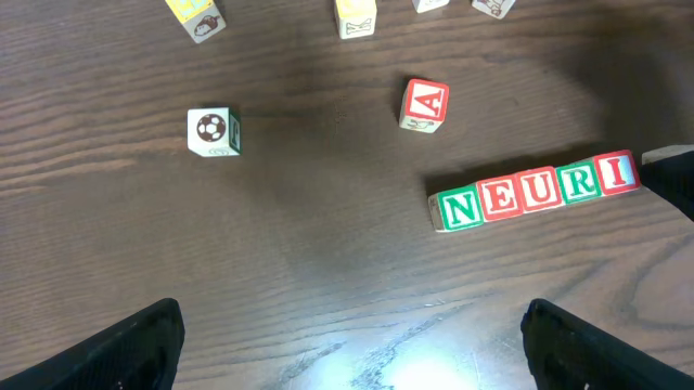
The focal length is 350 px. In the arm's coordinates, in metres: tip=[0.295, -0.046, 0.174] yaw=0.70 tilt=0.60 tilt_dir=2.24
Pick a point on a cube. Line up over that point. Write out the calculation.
Cube: pixel (213, 122)
Spot straight below the gripper: (342, 273)
Gap right in the image ≈ -0.097 m
Gap up in the image ≈ 0.109 m
Image right, in the arm's axes = (cos(yaw), sin(yaw)) = (cos(0.70), sin(0.70)) = (0.765, 0.644)
Image up, in the arm's axes = (-sin(yaw), cos(yaw)) = (-0.644, 0.765)
Move = gap right × image right + gap up × image up = -0.097 × (0.765, 0.644) + 0.109 × (-0.644, 0.765) = (-0.144, 0.021) m
Goal = tip + move = (0.295, -0.046) + (-0.144, 0.021) = (0.151, -0.025) m
Distance to move = √((-0.144)² + 0.021²) = 0.146 m
Lined up already (within 0.02 m)? 0.146 ≥ 0.02, so no
